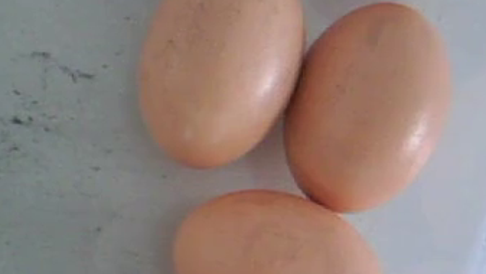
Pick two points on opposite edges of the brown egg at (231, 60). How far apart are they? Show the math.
Real size ≈ 3.9 cm
Opposite edges: (151, 31), (294, 83)
Apparent size = sqrt((294 - 151)^2 + (83 - 31)^2) = 152 px
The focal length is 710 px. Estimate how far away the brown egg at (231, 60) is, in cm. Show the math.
Distance from the camera = focal length * real size / apparent size = 710 * 3.9 / 152 = 18.2 cm
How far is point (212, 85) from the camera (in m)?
0.172
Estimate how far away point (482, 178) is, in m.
0.229
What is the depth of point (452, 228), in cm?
22.7
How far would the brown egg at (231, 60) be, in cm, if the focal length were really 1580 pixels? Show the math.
Distance from the camera = focal length * real size / apparent size = 1580 * 3.9 / 152 = 40.5 cm
